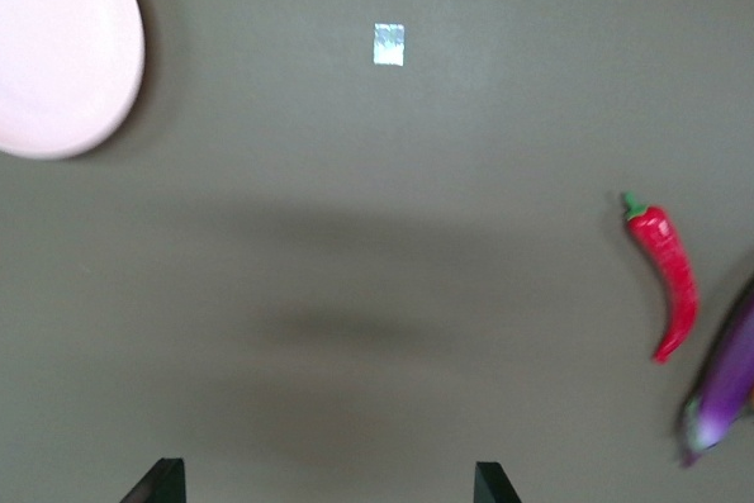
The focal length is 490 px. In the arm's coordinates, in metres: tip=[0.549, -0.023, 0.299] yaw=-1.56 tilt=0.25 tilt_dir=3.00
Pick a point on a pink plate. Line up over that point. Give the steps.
Pink plate: pixel (47, 46)
Going straight down, the gripper lands at: (363, 242)
Offset right in the picture ≈ -0.261 m
Offset up in the picture ≈ 0.171 m
Picture right, in the arm's axes = (cos(yaw), sin(yaw)) = (cos(-1.56), sin(-1.56)) = (0.011, -1.000)
Picture up, in the arm's axes = (-sin(yaw), cos(yaw)) = (1.000, 0.011)
Move = offset right × picture right + offset up × picture up = -0.261 × (0.011, -1.000) + 0.171 × (1.000, 0.011) = (0.168, 0.263) m
New position = tip + move = (0.549, -0.023) + (0.168, 0.263) = (0.717, 0.240) m
Length of the move = √(0.168² + 0.263²) = 0.312 m
Already lined up (within 0.02 m)? 0.312 ≥ 0.02, so no
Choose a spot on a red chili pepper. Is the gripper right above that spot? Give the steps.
Red chili pepper: pixel (650, 223)
Going straight down, the gripper lands at: (363, 242)
Offset right in the picture ≈ 0.248 m
Offset up in the picture ≈ 0.019 m
Picture right, in the arm's axes = (cos(yaw), sin(yaw)) = (cos(-1.56), sin(-1.56)) = (0.011, -1.000)
Picture up, in the arm's axes = (-sin(yaw), cos(yaw)) = (1.000, 0.011)
Move = offset right × picture right + offset up × picture up = 0.248 × (0.011, -1.000) + 0.019 × (1.000, 0.011) = (0.022, -0.248) m
New position = tip + move = (0.549, -0.023) + (0.022, -0.248) = (0.571, -0.271) m
Length of the move = √(0.022² + (-0.248)²) = 0.249 m
Lined up (within 0.02 m)? 0.249 ≥ 0.02, so no
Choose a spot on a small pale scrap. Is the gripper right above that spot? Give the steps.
Small pale scrap: pixel (388, 46)
Going straight down, the gripper lands at: (363, 242)
Offset right in the picture ≈ 0.023 m
Offset up in the picture ≈ 0.165 m
Picture right, in the arm's axes = (cos(yaw), sin(yaw)) = (cos(-1.56), sin(-1.56)) = (0.011, -1.000)
Picture up, in the arm's axes = (-sin(yaw), cos(yaw)) = (1.000, 0.011)
Move = offset right × picture right + offset up × picture up = 0.023 × (0.011, -1.000) + 0.165 × (1.000, 0.011) = (0.165, -0.021) m
New position = tip + move = (0.549, -0.023) + (0.165, -0.021) = (0.714, -0.044) m
Length of the move = √(0.165² + (-0.021)²) = 0.166 m
Lined up (within 0.02 m)? 0.166 ≥ 0.02, so no
